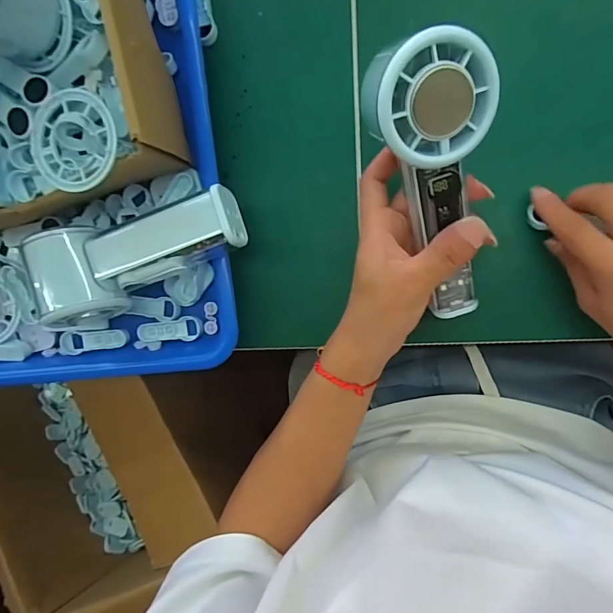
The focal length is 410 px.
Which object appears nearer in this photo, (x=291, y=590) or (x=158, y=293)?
(x=291, y=590)

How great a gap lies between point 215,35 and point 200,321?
0.210m

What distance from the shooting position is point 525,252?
0.308 metres

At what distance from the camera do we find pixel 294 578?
23.2 cm

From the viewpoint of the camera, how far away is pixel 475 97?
7.69 inches

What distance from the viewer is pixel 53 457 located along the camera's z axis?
2.504 feet

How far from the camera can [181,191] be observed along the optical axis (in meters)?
0.319

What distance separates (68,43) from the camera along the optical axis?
26.4 cm

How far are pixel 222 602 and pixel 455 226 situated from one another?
268 millimetres

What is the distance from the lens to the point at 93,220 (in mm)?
331

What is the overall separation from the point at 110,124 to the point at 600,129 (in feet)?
1.123

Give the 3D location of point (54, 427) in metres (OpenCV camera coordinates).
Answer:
(-0.458, 0.223, 0.783)

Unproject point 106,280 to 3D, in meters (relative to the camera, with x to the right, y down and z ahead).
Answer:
(-0.134, -0.017, 0.292)

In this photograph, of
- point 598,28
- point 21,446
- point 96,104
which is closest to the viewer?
point 96,104

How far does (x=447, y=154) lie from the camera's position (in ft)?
0.677

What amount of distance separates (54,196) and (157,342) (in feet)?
0.392

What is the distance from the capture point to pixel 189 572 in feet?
0.920

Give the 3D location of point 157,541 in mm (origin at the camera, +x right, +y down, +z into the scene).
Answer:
(-203, 325, 571)

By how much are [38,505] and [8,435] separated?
5.07 inches

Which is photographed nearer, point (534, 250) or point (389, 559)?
point (389, 559)

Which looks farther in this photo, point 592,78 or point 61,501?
point 61,501

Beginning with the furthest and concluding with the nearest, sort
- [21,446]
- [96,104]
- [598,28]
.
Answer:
[21,446], [598,28], [96,104]

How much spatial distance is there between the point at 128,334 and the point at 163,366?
0.040 meters
